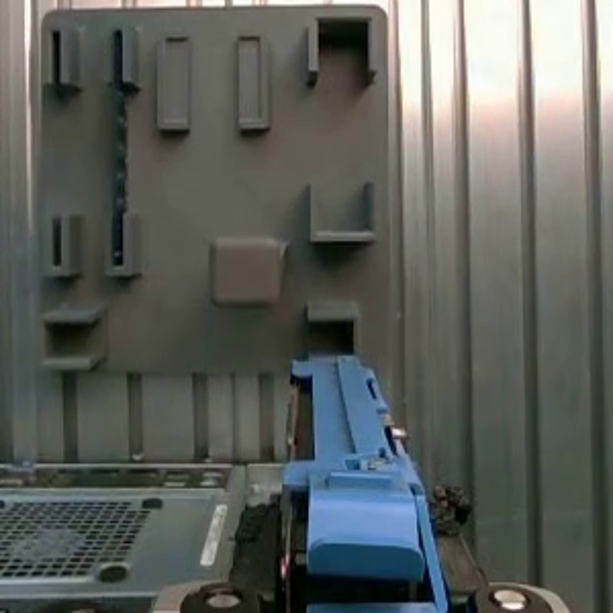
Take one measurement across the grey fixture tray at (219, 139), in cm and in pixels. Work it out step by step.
True span ≈ 21.4 cm
Opposite edges: (211, 10), (219, 371)
Span in pixels = √((219 - 211)² + (371 - 10)²) = 361 px
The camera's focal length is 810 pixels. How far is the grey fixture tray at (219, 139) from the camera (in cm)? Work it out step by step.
Distance from the camera = focal length · true span / span in pixels = 810 · 21.4 / 361 = 48.0 cm
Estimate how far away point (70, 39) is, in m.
0.467
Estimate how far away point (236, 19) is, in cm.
47.7
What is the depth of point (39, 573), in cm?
33.4
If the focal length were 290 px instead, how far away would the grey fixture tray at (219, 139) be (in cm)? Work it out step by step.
Distance from the camera = focal length · true span / span in pixels = 290 · 21.4 / 361 = 17.2 cm
